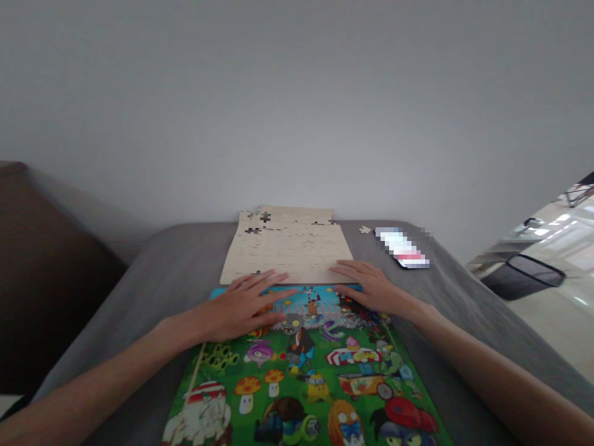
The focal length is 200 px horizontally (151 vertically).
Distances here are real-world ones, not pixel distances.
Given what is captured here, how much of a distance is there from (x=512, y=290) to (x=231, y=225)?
1.426 m

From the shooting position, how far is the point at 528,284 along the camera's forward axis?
0.933 metres

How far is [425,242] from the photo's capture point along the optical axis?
49.7cm

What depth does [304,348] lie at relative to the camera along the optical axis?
27.6cm

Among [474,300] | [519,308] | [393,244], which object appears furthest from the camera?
[519,308]

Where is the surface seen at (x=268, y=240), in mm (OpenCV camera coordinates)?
(-66, 56, 471)

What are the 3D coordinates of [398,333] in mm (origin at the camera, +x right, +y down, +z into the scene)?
(159, 230, 303)

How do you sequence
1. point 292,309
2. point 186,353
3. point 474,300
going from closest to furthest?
point 186,353 → point 292,309 → point 474,300

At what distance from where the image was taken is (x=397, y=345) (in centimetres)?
28.7

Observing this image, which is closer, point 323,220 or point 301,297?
point 301,297

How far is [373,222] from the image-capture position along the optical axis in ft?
1.862

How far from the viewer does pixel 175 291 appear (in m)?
0.340

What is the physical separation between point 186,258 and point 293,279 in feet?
0.714

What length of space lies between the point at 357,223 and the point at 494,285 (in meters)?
1.132

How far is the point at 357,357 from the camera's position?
27.1 centimetres

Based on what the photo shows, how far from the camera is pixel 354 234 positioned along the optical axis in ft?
1.698

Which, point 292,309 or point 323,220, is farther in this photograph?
point 323,220

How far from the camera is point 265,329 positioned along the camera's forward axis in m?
0.295

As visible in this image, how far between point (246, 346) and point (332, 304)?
153mm

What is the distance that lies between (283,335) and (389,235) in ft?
1.255

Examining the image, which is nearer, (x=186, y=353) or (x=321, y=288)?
(x=186, y=353)

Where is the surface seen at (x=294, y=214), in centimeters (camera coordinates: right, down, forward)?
(-0.6, -3.2, 52.9)

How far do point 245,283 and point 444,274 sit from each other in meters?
0.406
